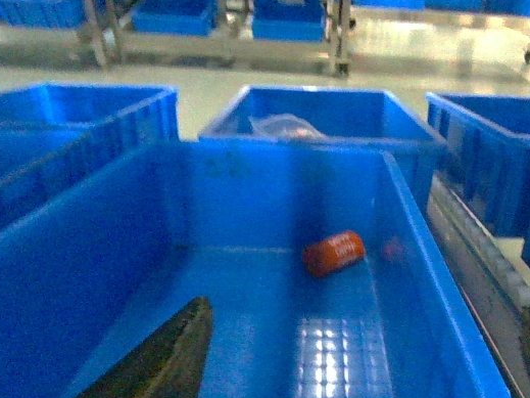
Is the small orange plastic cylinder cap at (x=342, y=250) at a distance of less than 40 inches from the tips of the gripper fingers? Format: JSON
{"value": true}

